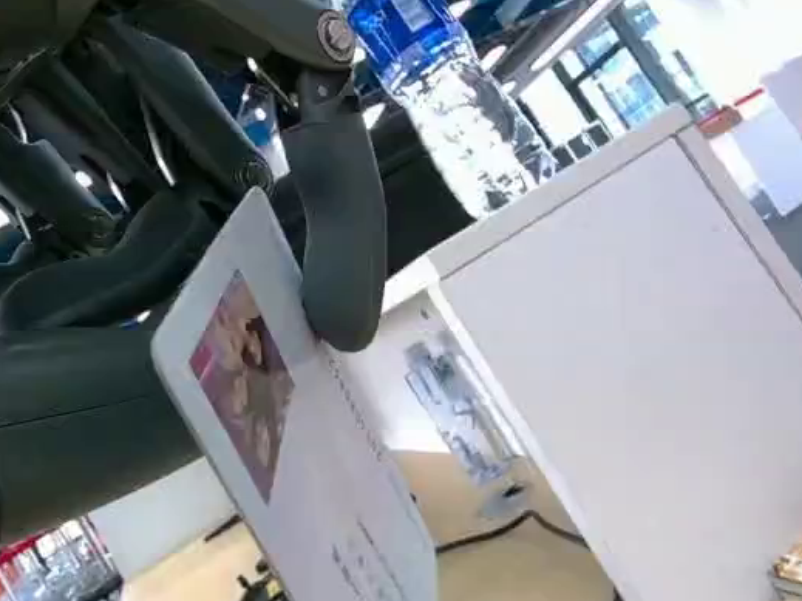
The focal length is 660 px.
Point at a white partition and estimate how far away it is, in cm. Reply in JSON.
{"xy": [655, 374], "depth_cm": 33.9}
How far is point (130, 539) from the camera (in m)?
1.32
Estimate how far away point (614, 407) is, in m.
0.33
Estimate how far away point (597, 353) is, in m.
0.34
